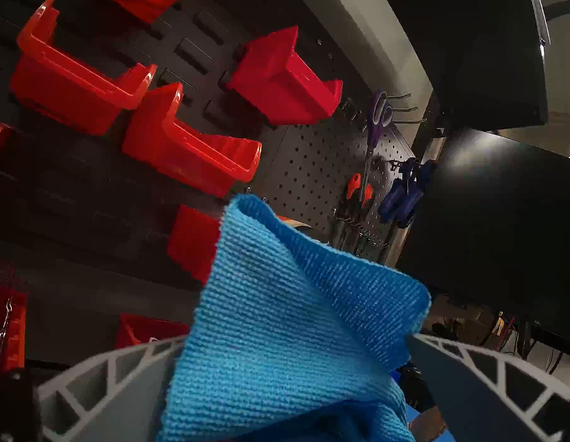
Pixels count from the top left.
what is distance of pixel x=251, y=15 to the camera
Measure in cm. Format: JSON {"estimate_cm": 46.1}
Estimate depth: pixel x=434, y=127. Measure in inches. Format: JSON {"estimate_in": 35.5}
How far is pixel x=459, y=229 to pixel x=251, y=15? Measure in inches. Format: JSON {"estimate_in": 21.9}
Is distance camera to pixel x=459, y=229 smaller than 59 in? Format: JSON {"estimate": true}
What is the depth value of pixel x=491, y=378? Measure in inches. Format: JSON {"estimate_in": 2.7}
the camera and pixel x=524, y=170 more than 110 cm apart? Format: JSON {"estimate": false}
